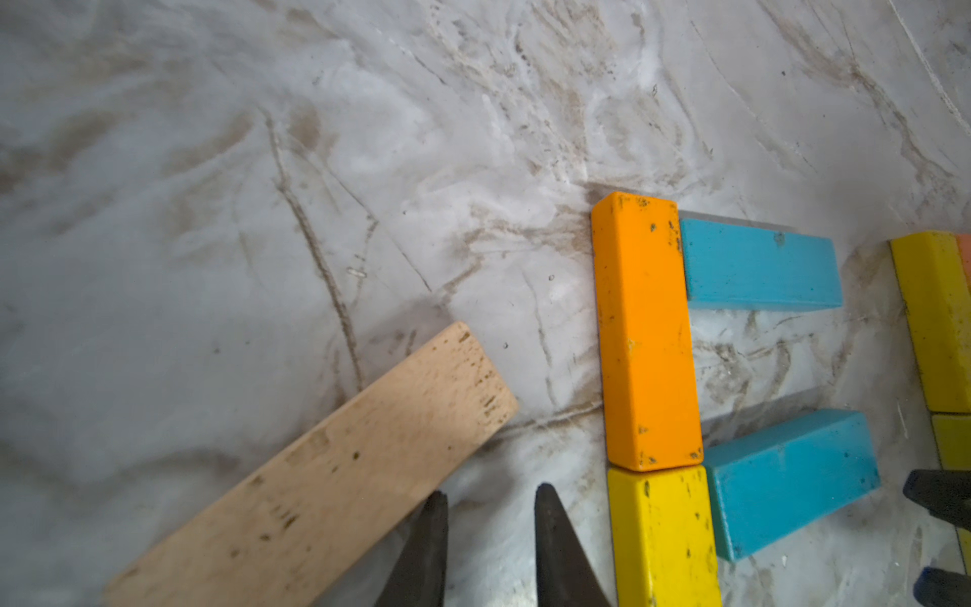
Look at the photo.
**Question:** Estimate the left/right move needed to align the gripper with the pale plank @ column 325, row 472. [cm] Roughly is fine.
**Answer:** 4 left

